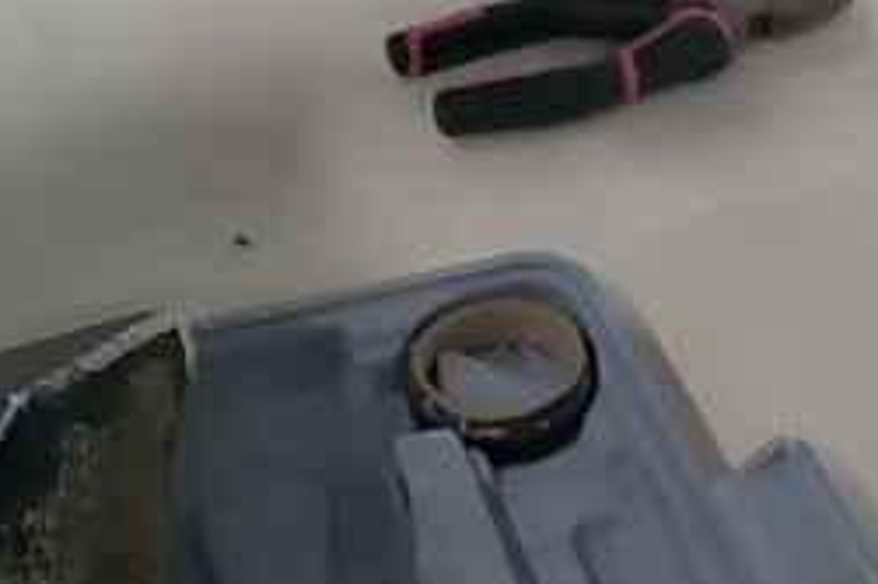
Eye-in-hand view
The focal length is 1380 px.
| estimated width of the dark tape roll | 4.5 cm |
